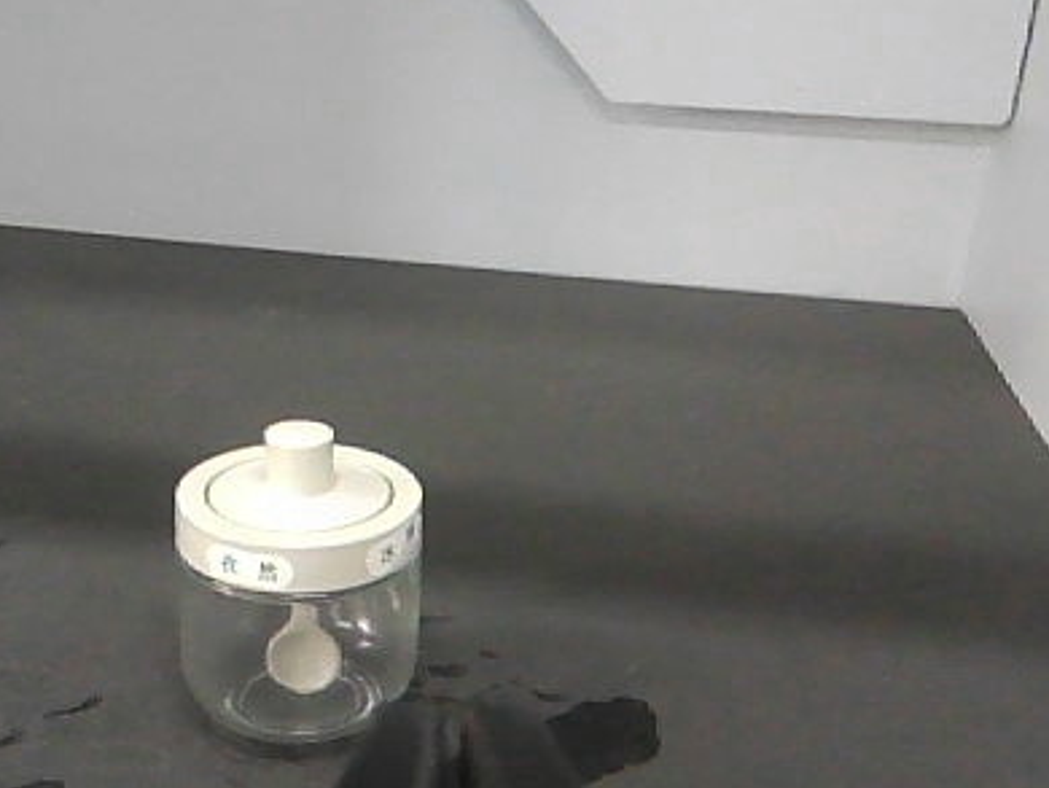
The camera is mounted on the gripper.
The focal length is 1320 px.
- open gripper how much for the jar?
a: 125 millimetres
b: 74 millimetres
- b
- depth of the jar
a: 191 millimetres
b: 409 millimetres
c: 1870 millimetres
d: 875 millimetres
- b
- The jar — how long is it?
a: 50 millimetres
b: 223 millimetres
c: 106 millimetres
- c
